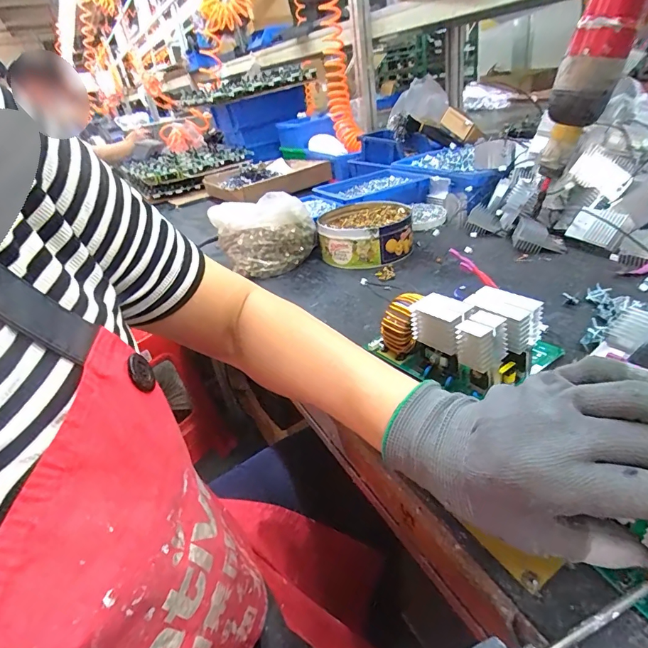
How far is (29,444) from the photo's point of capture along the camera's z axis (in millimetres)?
190

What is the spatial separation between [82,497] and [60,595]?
0.039 meters

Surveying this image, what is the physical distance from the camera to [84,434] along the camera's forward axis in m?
0.205

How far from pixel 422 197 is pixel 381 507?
2.082 feet

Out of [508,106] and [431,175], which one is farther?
[508,106]

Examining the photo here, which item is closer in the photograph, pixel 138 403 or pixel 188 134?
pixel 138 403

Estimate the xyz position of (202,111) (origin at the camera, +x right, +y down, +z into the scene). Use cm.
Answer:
(-50.1, -87.9, 176.7)

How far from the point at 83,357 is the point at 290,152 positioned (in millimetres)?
1307

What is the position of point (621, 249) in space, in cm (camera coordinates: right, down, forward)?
(37.9, -9.6, 54.2)

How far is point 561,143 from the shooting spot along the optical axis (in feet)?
1.114

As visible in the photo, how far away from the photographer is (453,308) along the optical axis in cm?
36.5

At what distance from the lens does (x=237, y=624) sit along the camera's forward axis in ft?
0.942

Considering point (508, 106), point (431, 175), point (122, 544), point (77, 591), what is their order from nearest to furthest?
point (77, 591) → point (122, 544) → point (431, 175) → point (508, 106)

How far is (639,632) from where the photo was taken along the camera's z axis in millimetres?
209

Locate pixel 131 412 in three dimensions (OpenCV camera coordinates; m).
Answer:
(-0.105, 0.048, 0.232)

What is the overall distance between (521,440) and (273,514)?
38.6cm

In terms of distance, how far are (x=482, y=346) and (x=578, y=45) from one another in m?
0.234

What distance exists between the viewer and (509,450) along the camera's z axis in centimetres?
19.4

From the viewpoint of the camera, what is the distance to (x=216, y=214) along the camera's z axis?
0.688 metres

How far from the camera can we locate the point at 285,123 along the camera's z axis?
1.424m

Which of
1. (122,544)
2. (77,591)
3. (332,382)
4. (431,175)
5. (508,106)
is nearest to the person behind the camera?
(77,591)

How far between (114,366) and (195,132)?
5.729 feet
